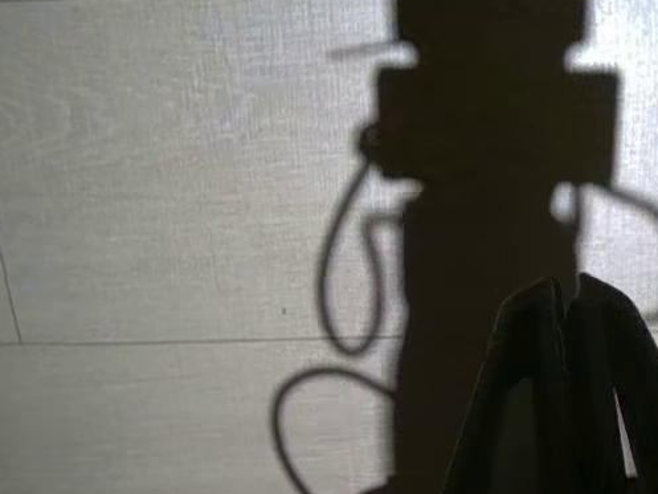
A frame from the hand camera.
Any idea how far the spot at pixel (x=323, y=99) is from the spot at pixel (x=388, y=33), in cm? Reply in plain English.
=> Estimated: 5 centimeters.
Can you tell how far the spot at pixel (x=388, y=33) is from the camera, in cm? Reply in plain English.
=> The camera is 48 centimeters from the spot at pixel (x=388, y=33).
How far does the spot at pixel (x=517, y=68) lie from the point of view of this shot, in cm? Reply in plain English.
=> I'd say 47 centimeters.
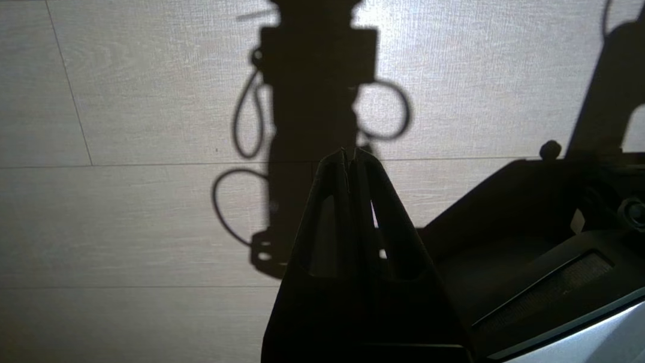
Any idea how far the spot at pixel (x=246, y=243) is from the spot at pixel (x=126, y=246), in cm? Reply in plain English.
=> Estimated: 17 centimeters.
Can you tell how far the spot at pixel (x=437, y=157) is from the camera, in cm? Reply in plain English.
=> The camera is 49 centimeters from the spot at pixel (x=437, y=157).
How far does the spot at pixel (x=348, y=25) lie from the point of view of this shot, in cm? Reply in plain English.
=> I'd say 43 centimeters.
